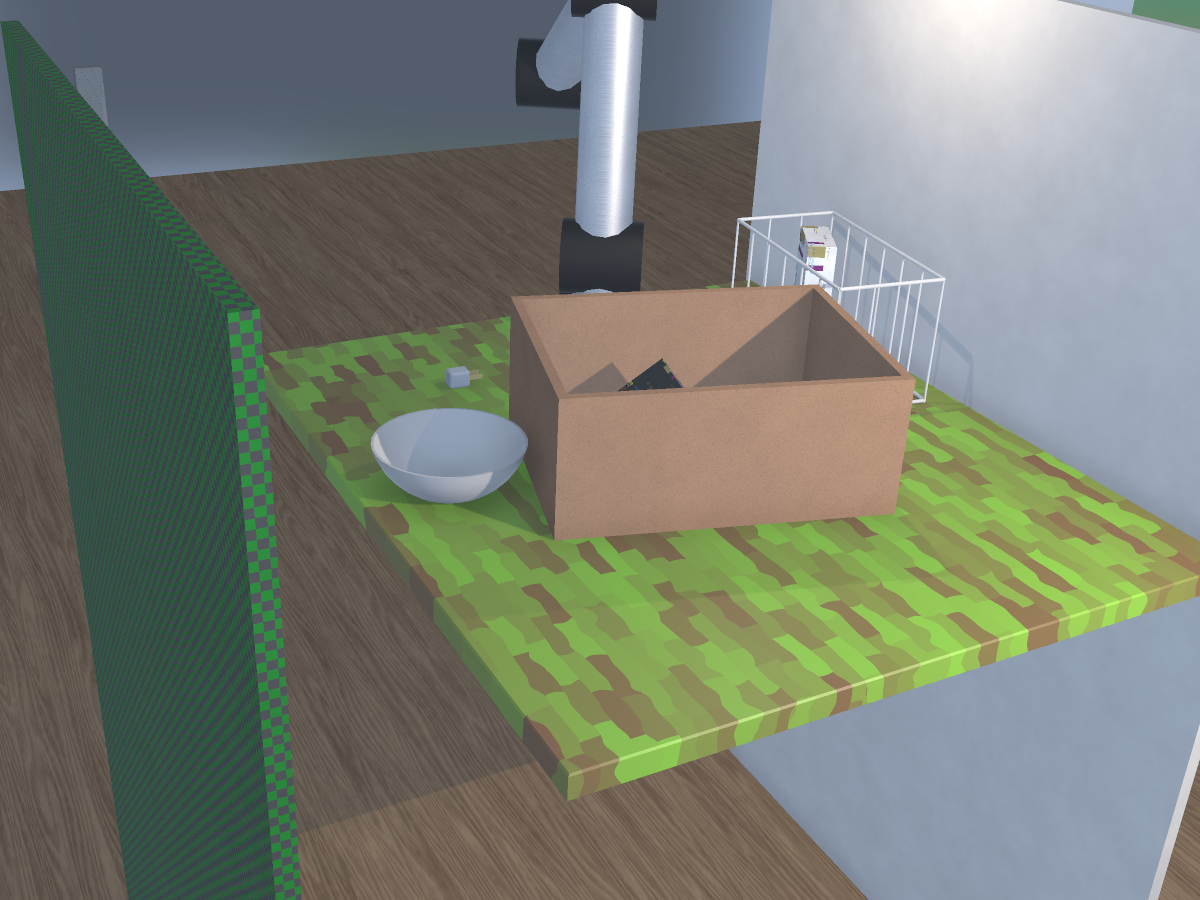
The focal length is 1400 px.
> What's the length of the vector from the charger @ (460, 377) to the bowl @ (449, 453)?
0.22 m
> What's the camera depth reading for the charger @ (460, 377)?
1.87 m
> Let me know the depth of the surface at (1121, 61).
1.57 m
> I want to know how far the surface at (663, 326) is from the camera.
1.77 m
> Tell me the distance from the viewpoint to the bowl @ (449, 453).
1.68 m
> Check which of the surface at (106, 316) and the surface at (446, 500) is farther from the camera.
The surface at (446, 500)
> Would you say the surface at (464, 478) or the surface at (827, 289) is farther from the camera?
The surface at (827, 289)
